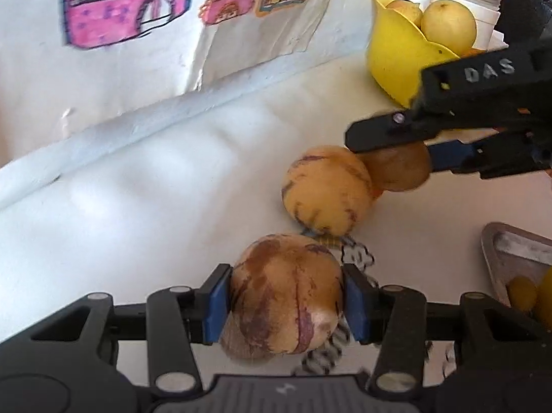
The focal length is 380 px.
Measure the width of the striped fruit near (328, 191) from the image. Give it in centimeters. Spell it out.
five centimetres
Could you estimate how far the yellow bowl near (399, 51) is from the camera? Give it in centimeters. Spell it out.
thirty-six centimetres
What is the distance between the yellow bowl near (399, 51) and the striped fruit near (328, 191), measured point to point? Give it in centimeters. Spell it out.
twenty-three centimetres
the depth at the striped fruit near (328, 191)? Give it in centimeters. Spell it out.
twenty centimetres
